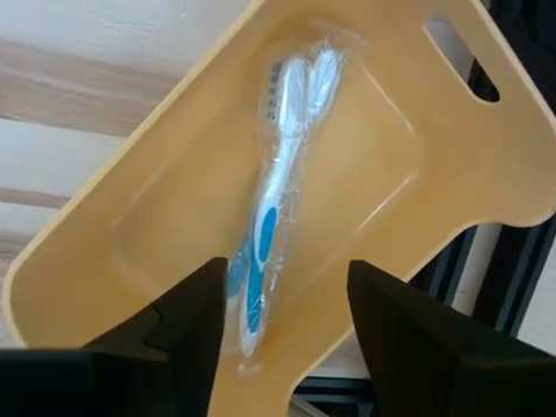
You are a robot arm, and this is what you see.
What's the camera depth reading for the surface at (412, 53)? In centimetres, please.
18.2cm

What distance separates the surface at (19, 278) from the surface at (131, 122)? In centimetres, please.
9.8cm

The yellow tray at (426, 174) — depth? In centimetres, please.
22.8cm

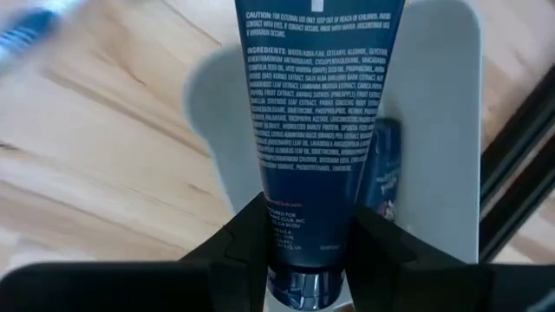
What's the camera depth reading for the dark navy tube at (316, 103)? In centimetres, please.
6.3cm

What distance separates the dark navy tube at (316, 103) from the surface at (120, 203)? In centimetres, please.
19.1cm

The surface at (325, 147) — depth? In centimetres, please.
6.7cm

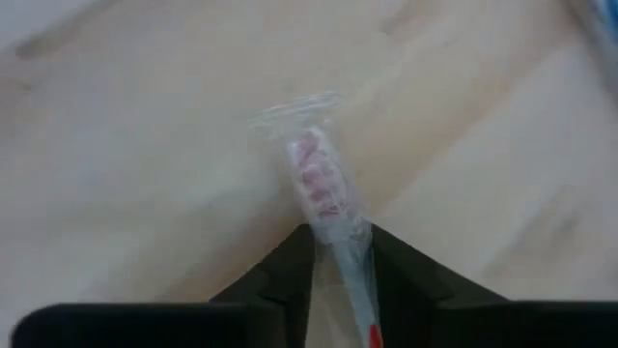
What's the camera depth reading for the surface at (502, 251)? In centimetres, please.
11.7cm

What distance separates the surface at (237, 33) from the pink toothbrush at (319, 179)? In centimetres, please.
6.5cm

The pink toothbrush at (319, 179) — depth? In centimetres, please.
10.6cm

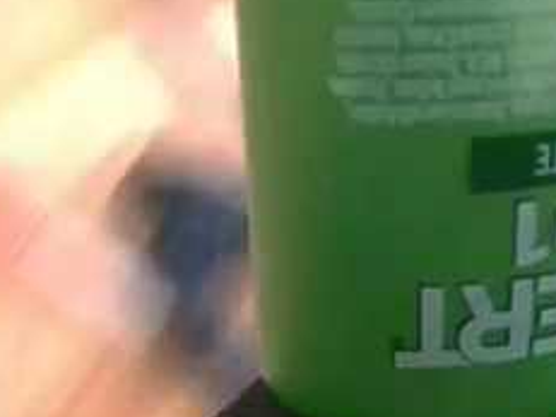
What's the camera depth reading for the surface at (318, 386)? In centimetres, please.
7.8cm

What distance separates the green bottle at (465, 66) from the surface at (285, 386)? In centimetres, please.
3.5cm

The green bottle at (465, 66) — depth? In centimetres, please.
6.5cm

